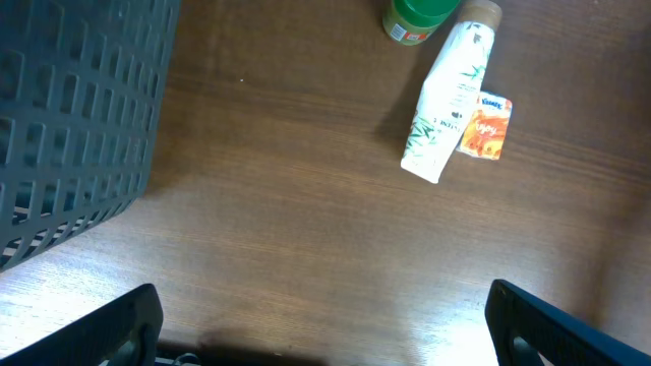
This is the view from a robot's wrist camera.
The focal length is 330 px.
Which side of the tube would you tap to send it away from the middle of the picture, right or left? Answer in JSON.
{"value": "left"}

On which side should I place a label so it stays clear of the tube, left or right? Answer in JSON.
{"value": "left"}

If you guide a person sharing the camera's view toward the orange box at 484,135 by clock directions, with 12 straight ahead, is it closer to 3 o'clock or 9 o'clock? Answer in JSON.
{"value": "3 o'clock"}

